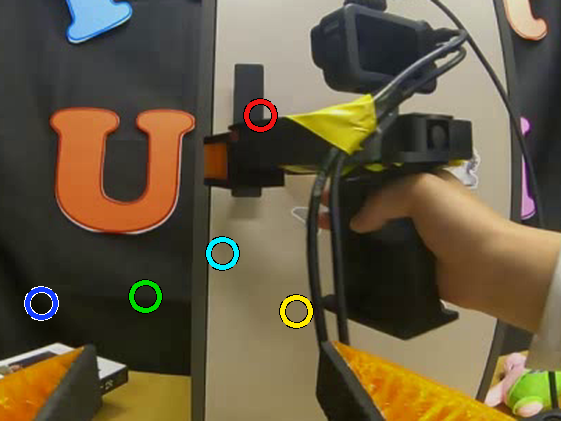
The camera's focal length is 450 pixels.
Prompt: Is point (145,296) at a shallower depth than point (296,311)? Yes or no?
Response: no

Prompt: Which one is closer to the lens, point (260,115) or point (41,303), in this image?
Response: point (260,115)

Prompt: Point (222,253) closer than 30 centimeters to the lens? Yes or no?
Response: no

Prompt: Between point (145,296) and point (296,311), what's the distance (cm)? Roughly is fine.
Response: 48

